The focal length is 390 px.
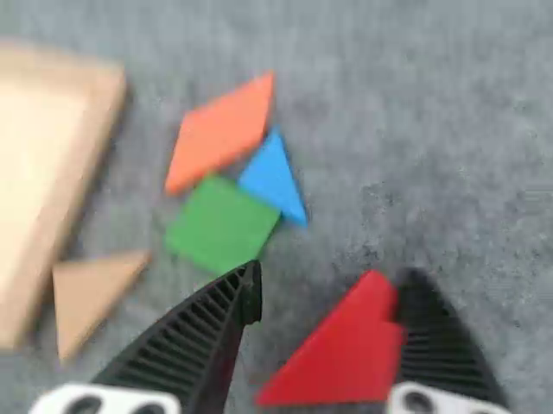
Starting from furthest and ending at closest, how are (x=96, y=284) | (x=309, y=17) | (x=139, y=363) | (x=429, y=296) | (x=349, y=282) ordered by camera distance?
(x=309, y=17)
(x=349, y=282)
(x=96, y=284)
(x=429, y=296)
(x=139, y=363)

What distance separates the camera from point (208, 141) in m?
0.155

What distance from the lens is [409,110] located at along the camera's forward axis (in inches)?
7.41

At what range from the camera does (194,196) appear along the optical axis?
0.149 m

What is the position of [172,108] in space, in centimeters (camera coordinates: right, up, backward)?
(-4.7, 4.2, -16.4)

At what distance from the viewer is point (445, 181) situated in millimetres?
183

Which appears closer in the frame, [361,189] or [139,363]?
[139,363]

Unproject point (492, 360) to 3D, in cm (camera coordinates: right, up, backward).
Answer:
(8.8, -6.5, -16.6)

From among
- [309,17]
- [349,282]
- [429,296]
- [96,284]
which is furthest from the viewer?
[309,17]

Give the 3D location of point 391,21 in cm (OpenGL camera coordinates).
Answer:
(5.5, 9.6, -20.1)

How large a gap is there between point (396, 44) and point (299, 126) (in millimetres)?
72

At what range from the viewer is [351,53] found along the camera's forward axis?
190mm

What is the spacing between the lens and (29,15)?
0.161 metres

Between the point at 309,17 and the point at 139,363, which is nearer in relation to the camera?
the point at 139,363

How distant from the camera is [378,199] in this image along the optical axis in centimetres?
17.3

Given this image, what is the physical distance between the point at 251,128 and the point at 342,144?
0.043 meters

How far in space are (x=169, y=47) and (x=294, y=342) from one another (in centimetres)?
13.5

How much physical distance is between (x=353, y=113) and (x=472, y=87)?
0.227 feet

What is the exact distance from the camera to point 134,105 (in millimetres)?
161

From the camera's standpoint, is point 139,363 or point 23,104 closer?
point 139,363

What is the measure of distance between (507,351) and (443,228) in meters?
0.059

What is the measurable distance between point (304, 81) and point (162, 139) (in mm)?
70

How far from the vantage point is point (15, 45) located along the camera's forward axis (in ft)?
0.513
